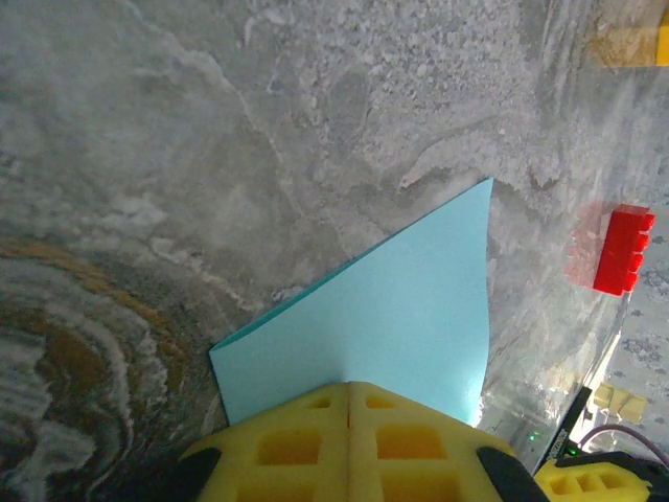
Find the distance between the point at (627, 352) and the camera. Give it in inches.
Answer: About 24.3 in
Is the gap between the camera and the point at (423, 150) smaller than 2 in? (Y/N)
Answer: N
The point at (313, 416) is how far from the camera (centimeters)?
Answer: About 7.4 cm
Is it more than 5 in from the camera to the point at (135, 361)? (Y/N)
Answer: N
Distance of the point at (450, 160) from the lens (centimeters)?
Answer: About 10.4 cm
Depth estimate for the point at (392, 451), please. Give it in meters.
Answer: About 0.072 m
